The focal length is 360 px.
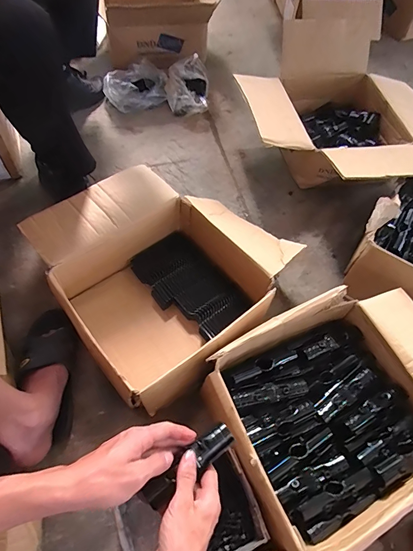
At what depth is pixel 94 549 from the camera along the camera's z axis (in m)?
0.569

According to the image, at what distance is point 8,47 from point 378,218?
2.502ft

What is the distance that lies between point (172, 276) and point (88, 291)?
0.177 m

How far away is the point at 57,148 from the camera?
801 mm

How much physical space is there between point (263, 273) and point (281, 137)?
14.51 inches

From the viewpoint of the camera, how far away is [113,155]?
102.1cm

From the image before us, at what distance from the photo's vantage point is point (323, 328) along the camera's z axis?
0.720 m

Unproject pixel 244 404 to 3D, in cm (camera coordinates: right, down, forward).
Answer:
(6.3, 21.5, 60.7)

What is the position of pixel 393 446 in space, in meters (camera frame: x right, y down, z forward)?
(0.303, 0.278, 0.592)

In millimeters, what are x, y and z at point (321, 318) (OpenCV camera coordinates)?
(220, 82, 697)

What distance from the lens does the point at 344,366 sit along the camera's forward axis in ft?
2.184

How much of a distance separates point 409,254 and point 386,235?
59 millimetres

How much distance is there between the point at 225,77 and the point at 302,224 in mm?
627

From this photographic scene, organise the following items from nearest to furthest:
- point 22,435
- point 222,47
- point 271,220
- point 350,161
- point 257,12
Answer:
point 22,435 → point 350,161 → point 271,220 → point 222,47 → point 257,12

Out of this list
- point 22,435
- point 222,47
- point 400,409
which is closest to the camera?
point 22,435

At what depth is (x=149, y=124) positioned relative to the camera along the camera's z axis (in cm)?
109.1

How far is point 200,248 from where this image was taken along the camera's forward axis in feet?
2.633

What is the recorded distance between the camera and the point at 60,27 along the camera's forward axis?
79.8cm

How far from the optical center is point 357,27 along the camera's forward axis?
39.93 inches

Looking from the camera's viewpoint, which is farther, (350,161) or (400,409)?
(350,161)

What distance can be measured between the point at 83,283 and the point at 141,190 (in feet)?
0.759

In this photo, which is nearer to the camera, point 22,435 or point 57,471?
point 57,471

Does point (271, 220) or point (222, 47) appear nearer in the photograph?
point (271, 220)
